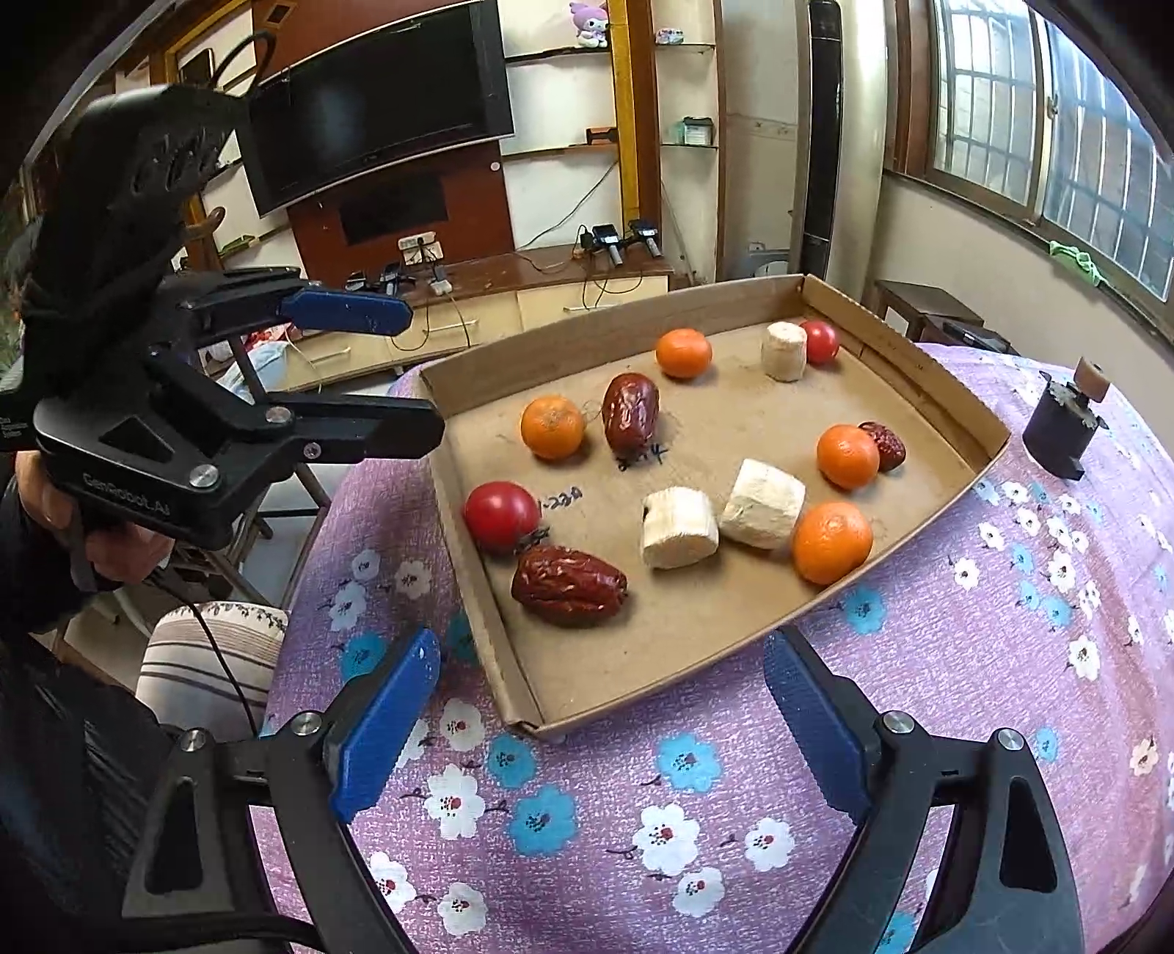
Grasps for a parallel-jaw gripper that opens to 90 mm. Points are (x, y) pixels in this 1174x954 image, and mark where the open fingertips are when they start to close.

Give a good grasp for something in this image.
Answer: [[559, 652], [577, 543]]

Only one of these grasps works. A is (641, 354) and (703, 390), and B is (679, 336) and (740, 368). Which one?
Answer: A

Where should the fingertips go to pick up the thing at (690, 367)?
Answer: [[638, 374], [722, 357]]

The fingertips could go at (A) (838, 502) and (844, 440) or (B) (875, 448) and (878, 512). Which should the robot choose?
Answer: A

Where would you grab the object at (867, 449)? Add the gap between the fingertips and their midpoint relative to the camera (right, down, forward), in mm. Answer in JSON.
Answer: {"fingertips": [[809, 441], [875, 499]], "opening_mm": 49, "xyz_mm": [126, -19, 211]}

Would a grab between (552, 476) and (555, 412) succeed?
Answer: Yes

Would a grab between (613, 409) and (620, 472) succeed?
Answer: No

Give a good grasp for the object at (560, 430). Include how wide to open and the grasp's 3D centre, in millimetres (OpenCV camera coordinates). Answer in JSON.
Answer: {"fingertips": [[519, 468], [589, 416]], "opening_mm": 50, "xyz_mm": [-22, -33, 231]}

